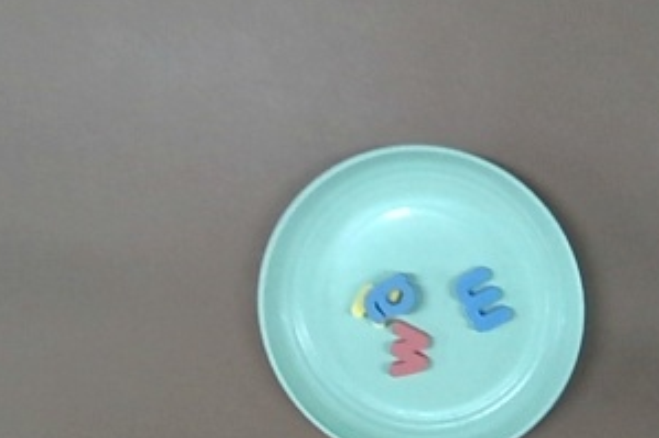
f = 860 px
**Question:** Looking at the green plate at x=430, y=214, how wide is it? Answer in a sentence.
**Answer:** The physical width of the green plate at x=430, y=214 comes out to 198 mm.

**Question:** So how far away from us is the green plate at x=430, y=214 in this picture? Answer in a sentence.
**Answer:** The depth of the green plate at x=430, y=214 is 537 mm.

